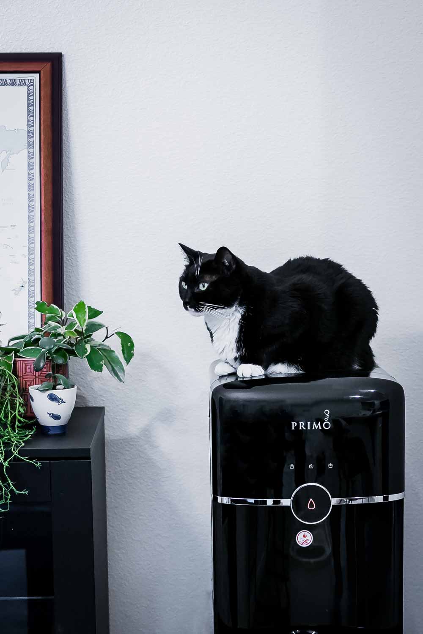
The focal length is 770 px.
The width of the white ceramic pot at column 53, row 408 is 0.07 m.
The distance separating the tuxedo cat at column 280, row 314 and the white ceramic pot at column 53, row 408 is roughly 0.40 m.
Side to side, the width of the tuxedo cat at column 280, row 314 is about 0.18 m.
